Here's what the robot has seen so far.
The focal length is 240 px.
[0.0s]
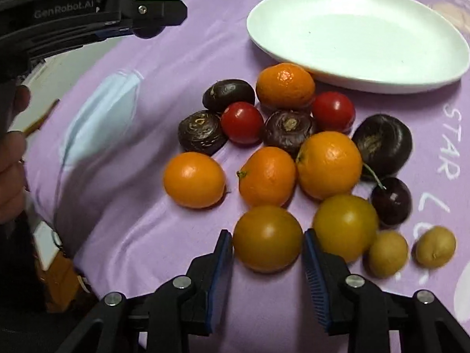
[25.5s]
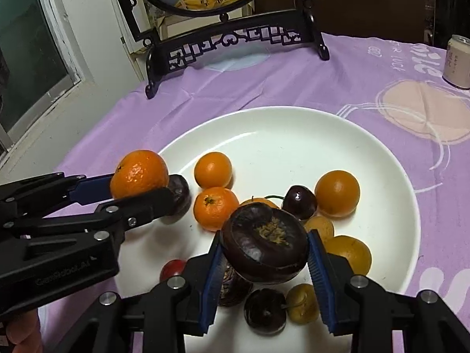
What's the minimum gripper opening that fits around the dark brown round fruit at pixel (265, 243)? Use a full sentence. Side to side, the width of the dark brown round fruit at pixel (265, 243) is about 4.0 centimeters.
